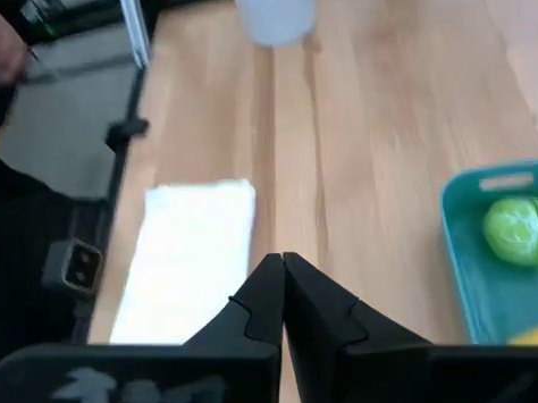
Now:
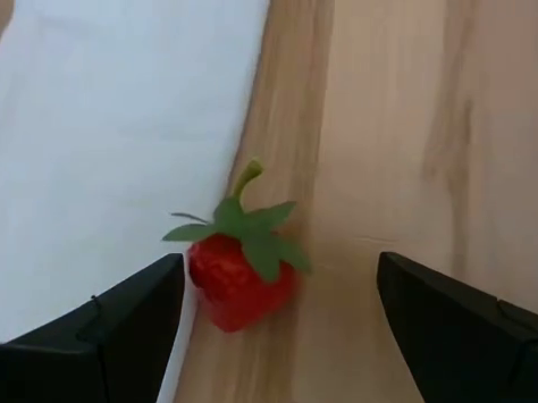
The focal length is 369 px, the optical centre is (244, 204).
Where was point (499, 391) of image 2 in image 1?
on the gripper
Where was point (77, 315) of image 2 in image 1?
on the gripper
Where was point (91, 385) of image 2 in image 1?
on the gripper
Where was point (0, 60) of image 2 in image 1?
[130, 274]
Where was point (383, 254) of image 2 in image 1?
on the gripper
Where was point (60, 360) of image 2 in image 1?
on the gripper
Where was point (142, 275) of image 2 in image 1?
on the gripper
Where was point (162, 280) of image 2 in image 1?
on the gripper
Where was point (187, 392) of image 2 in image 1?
out of view
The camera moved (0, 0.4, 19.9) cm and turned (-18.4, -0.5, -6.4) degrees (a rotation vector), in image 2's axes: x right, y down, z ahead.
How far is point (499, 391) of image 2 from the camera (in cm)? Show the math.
In image 1: it moves with the camera, so can't triangulate
Estimated depth ~ 6.1 cm
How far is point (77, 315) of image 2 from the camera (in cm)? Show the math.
In image 1: it moves with the camera, so can't triangulate
Estimated depth ~ 6.7 cm
